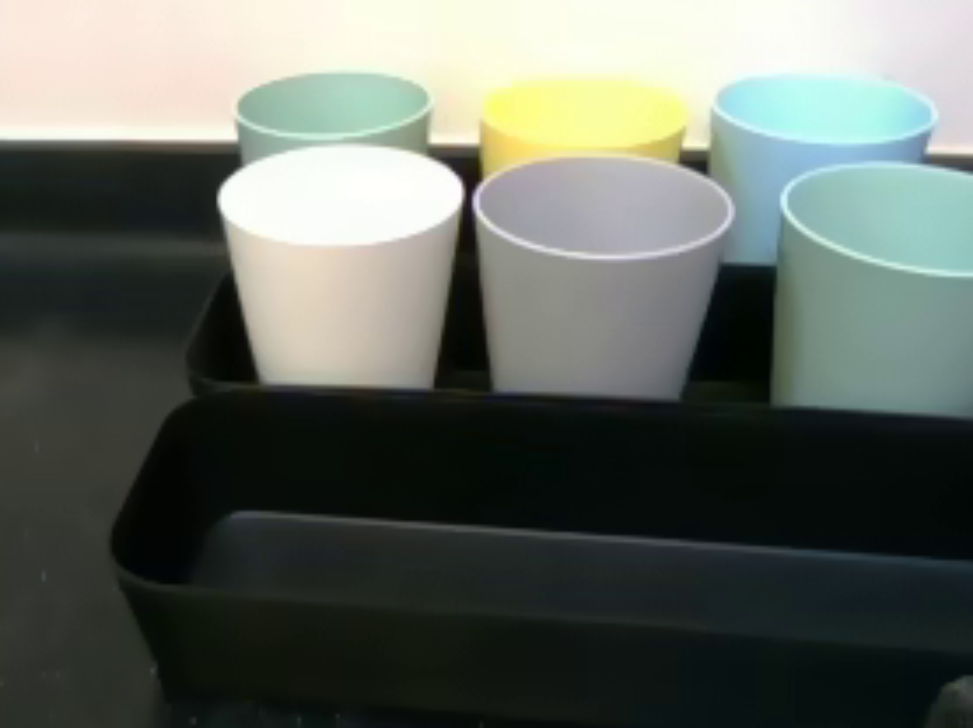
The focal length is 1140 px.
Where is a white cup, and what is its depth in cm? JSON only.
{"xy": [337, 211], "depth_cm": 37.7}
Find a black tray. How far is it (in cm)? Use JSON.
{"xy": [659, 568], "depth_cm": 33.3}
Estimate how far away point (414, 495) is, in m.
0.348
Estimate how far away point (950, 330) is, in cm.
31.4
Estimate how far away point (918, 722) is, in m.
0.267
